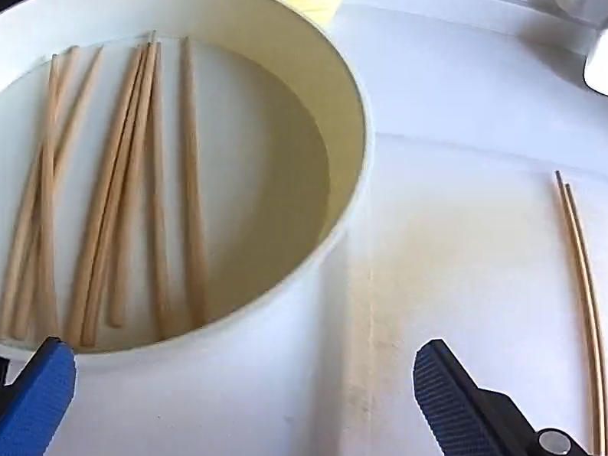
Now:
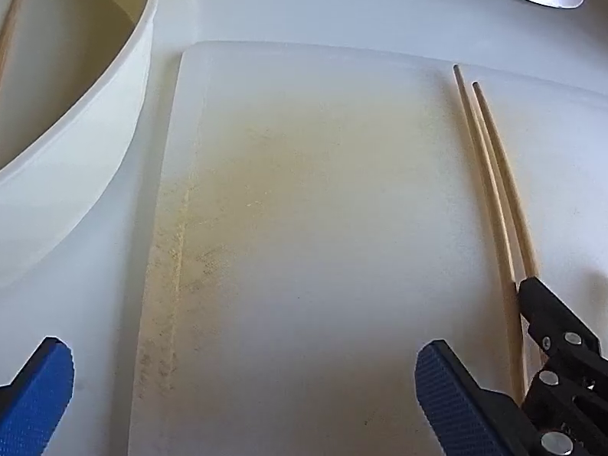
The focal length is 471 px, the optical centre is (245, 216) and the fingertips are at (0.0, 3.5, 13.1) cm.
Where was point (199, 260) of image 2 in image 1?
[385, 324]
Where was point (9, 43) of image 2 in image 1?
[193, 107]
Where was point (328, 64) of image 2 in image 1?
[462, 163]
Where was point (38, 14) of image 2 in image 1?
[210, 81]
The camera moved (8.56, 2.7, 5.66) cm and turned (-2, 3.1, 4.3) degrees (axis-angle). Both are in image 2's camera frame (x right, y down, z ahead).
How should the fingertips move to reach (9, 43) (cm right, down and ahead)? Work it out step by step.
In image 1: (193, 107)
Lens distortion: too large to triangulate
Estimated depth ~ 24.6 cm
Right of the camera ~ -14.3 cm
Down from the camera ~ -10.5 cm
Offset = (right, down, depth) - fingertips = (-14.3, -10.5, 24.6) - (0.0, 3.5, 13.1) = (-14.3, -14.0, 11.5) cm
Between the fingers? no
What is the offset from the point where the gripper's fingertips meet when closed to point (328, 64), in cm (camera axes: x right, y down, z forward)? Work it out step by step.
In image 1: (462, 163)
Lens distortion: too large to triangulate
Estimated depth ~ 26.0 cm
Right of the camera ~ 4.8 cm
Down from the camera ~ -8.8 cm
Offset = (right, down, depth) - fingertips = (4.8, -8.8, 26.0) - (0.0, 3.5, 13.1) = (4.8, -12.3, 12.9) cm
Between the fingers? no
